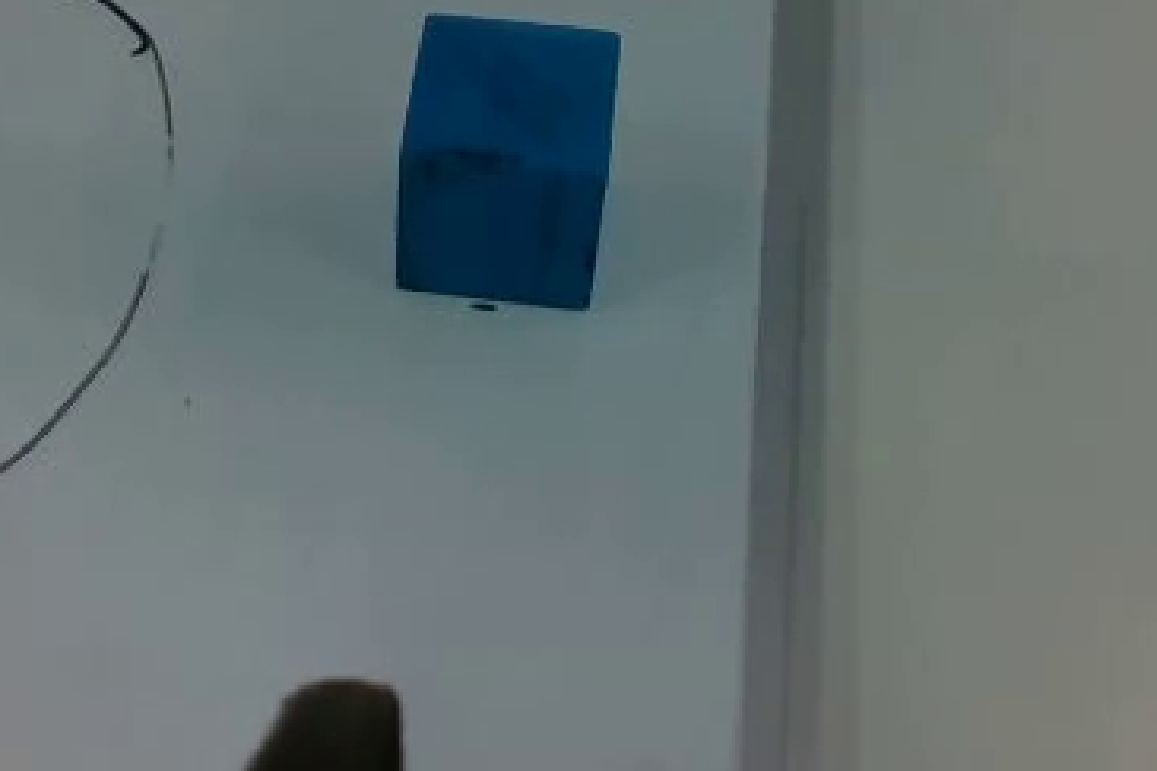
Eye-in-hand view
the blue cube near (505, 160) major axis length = 70 millimetres
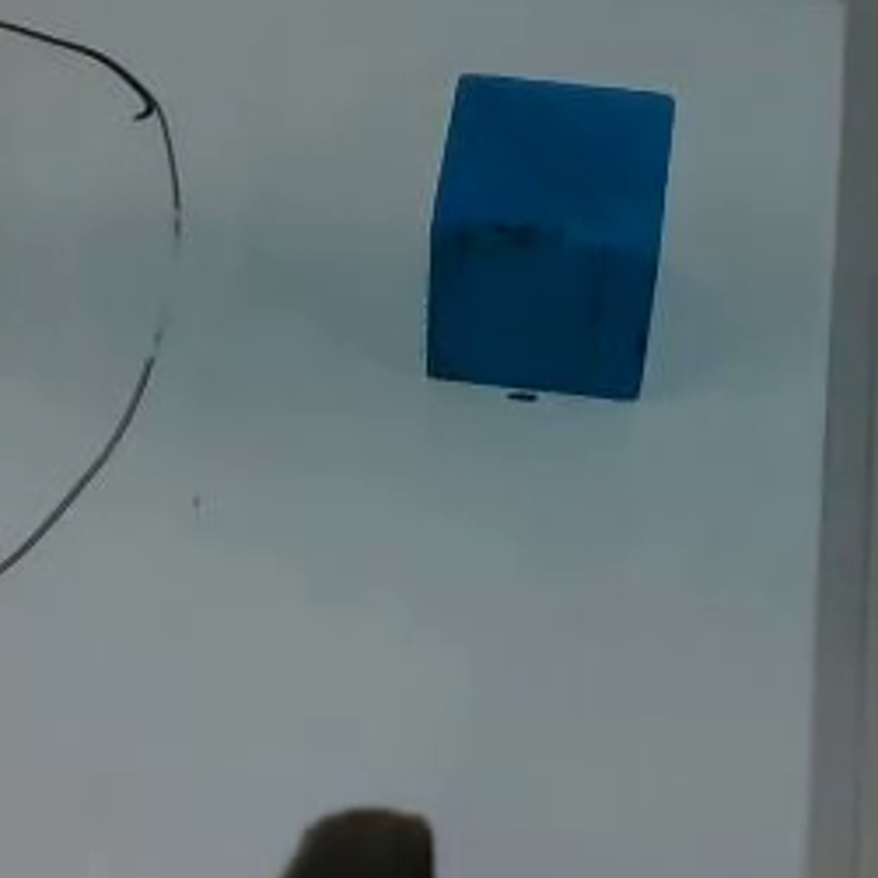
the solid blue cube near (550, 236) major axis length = 71 millimetres
